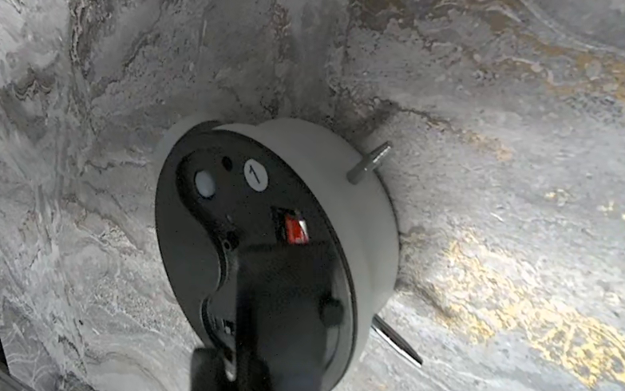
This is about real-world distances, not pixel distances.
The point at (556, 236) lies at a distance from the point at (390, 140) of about 7 cm.
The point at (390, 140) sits 24 cm from the camera.
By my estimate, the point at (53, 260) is 51 cm from the camera.
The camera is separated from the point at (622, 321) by 22 cm.
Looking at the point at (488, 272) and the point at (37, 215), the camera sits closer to the point at (488, 272).
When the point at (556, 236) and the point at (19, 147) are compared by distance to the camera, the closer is the point at (556, 236).
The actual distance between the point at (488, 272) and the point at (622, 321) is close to 5 cm.
